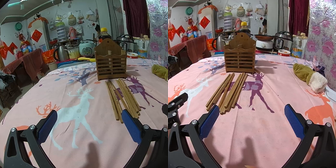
<question>How far apart, point to point, are the chopsticks located at <122, 98> and the wooden slatted holder located at <111, 61>? Give it in cm. Tell me briefly.</question>
<answer>I'd say 17 cm.</answer>
<question>Find the distance between the rice cooker located at <87, 48> and the camera. Give it in cm. Tell me briefly.</question>
<answer>Somewhere near 88 cm.</answer>
<question>which is nearer, the wooden slatted holder located at <111, 61> or the spot at pixel <72, 100>
Tell me briefly.</question>
<answer>The spot at pixel <72, 100>, by the look of it.</answer>
<question>From this vantage point, how far off is the pink deer-print cloth located at <66, 98>? Give it in cm. Tell me briefly.</question>
<answer>Depth: 28 cm.</answer>
<question>Any idea how far the pressure cooker located at <125, 41> is from the pink deer-print cloth located at <66, 98>? Give it in cm. Tell me briefly.</question>
<answer>95 cm or so.</answer>
<question>how far away is the oil bottle located at <142, 47> from the camera in this shot
Give it in cm. Tell me briefly.</question>
<answer>58 cm.</answer>
<question>Report the depth value at the pressure cooker located at <125, 41>. Give it in cm. Tell me briefly.</question>
<answer>Roughly 78 cm from the viewpoint.</answer>
<question>distance camera the chopsticks located at <122, 98>
Give it in cm. Tell me briefly.</question>
<answer>Looks like 23 cm.</answer>
